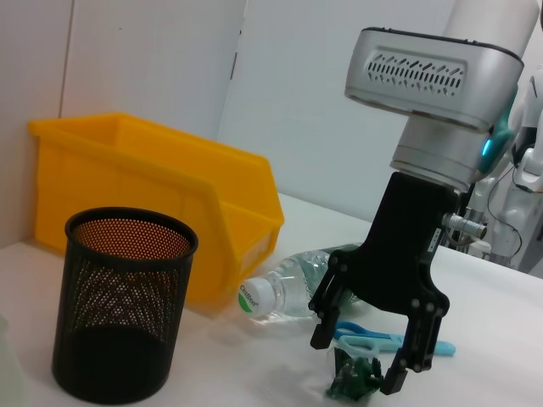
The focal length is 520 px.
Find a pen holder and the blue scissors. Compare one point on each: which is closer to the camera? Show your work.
Pen holder: at (132, 326), depth ≈ 32.1 cm
Blue scissors: at (361, 342), depth ≈ 45.9 cm
Compare the depths: 32.1 < 45.9
Closer to the camera: pen holder
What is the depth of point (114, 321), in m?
0.317
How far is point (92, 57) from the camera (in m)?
0.519
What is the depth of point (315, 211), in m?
0.806
